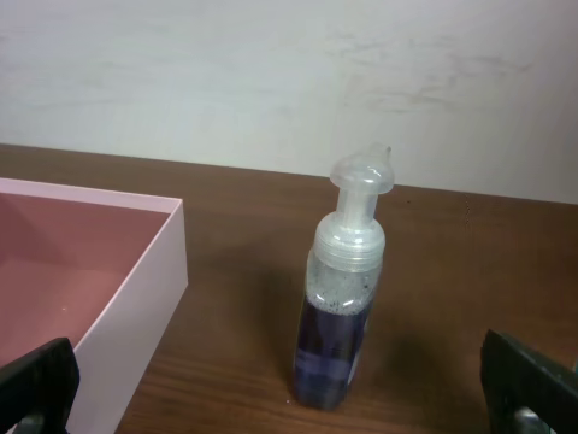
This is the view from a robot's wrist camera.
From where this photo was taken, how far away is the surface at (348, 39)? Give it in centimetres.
~53.3cm
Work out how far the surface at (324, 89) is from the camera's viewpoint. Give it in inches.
~22.3in
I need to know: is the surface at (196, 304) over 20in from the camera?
No
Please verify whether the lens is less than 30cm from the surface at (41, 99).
No
